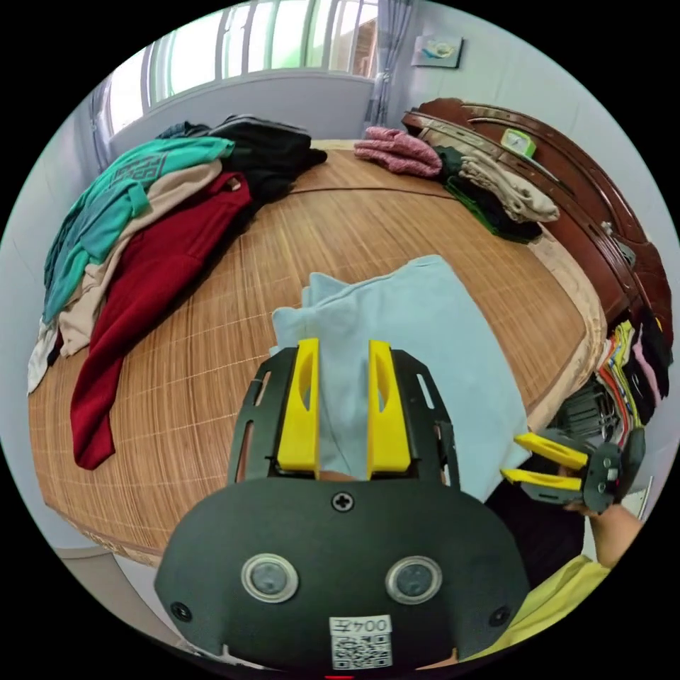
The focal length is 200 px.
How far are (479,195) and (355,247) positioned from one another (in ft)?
2.11

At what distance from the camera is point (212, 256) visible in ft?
1.07

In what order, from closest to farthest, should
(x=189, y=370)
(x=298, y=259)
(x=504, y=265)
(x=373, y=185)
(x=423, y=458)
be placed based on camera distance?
(x=423, y=458), (x=189, y=370), (x=298, y=259), (x=504, y=265), (x=373, y=185)

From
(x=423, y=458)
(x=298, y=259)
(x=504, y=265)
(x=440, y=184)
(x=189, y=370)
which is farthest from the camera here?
(x=440, y=184)

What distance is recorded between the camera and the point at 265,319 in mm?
293

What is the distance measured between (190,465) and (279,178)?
2.211 ft

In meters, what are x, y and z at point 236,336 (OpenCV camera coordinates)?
(-0.158, -0.014, 0.274)

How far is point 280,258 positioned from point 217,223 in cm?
15.7

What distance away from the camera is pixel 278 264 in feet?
1.14

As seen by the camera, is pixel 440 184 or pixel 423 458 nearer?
pixel 423 458

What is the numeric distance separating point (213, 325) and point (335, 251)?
26.5cm

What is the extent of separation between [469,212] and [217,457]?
1.02 metres

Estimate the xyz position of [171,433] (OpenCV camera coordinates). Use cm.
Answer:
(-23.4, 12.0, 19.8)

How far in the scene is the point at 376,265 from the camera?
0.37 meters

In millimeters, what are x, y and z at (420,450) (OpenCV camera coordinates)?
(29, 39, 65)

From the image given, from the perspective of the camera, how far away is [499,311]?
0.35m

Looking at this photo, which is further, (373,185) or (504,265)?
(373,185)

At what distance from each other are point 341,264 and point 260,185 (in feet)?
1.10

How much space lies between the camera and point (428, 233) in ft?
1.47

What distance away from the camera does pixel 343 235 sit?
40.3cm

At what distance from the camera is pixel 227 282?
32.0 cm

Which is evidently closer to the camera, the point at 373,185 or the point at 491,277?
the point at 491,277

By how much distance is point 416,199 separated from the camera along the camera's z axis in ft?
1.78
